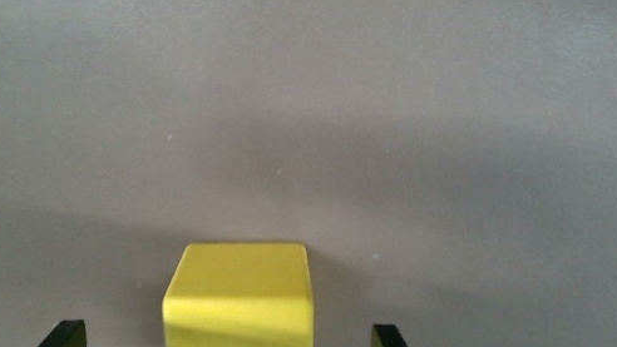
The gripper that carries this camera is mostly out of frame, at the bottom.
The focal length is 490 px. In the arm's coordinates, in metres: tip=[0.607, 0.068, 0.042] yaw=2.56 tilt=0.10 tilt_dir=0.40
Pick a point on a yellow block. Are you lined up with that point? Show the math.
Yellow block: at (238, 332)
Spot straight below the gripper: (233, 336)
Gap right in the picture: about 0.002 m
Gap up in the picture: about 0.004 m
Picture right, in the arm's axes = (cos(yaw), sin(yaw)) = (cos(2.56), sin(2.56)) = (-0.836, 0.549)
Picture up, in the arm's axes = (-sin(yaw), cos(yaw)) = (-0.549, -0.836)
Move = gap right * picture right + gap up * picture up = 0.002 * (-0.836, 0.549) + 0.004 * (-0.549, -0.836) = (-0.004, -0.002) m
New position = tip + move = (0.607, 0.068) + (-0.004, -0.002) = (0.603, 0.066) m
Length of the move = sqrt((-0.004)^2 + (-0.002)^2) = 0.004 m
Lined up (within 0.02 m)? 0.004 < 0.02, so yes
